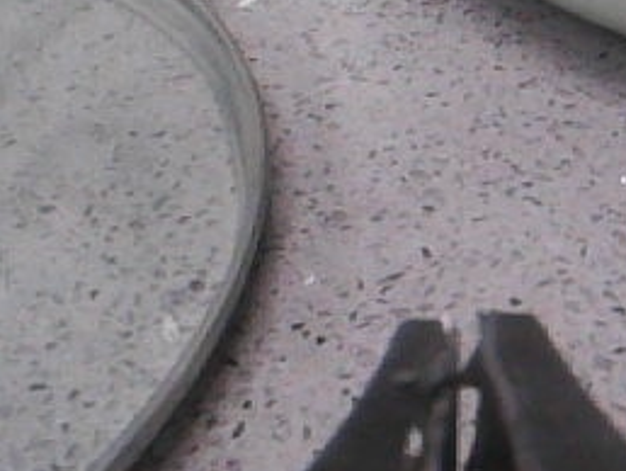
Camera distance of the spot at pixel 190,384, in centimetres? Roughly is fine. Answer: It's 19 centimetres away.
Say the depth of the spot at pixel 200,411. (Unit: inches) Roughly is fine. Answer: Looks like 7 inches.
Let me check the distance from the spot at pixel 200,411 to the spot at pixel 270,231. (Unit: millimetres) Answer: approx 41 millimetres
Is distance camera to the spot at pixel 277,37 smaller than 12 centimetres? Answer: no
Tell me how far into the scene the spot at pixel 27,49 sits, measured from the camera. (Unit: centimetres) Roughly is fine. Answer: 26 centimetres or so.
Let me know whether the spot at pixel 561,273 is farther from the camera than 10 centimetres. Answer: yes
